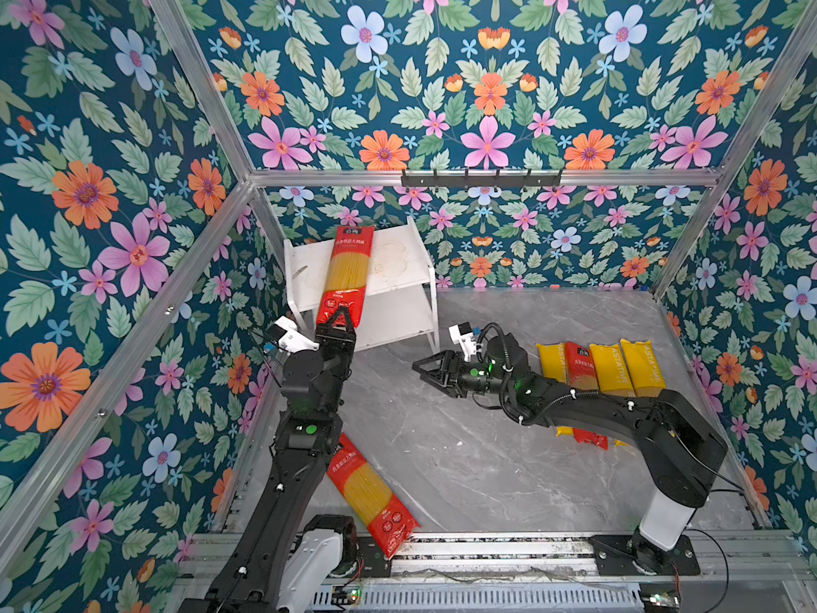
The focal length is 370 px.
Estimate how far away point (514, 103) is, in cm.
82.4
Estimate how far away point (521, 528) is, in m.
0.792
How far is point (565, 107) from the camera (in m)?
0.831
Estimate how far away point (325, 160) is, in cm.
92.5
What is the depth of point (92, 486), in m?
0.580
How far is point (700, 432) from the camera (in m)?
0.492
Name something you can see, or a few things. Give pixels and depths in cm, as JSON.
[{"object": "aluminium front rail", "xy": [763, 559], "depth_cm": 76.2}]
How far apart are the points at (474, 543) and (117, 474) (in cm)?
65.7
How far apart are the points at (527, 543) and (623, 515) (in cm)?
22.1
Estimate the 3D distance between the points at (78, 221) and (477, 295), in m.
0.917
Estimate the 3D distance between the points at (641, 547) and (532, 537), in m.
0.217
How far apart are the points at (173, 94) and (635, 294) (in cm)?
129.0
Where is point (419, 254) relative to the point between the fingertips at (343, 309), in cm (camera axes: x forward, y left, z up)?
9.6, -13.7, 12.5
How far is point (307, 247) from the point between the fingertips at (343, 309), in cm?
23.0
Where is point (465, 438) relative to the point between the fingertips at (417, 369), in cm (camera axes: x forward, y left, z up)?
15.0, -10.0, -18.7
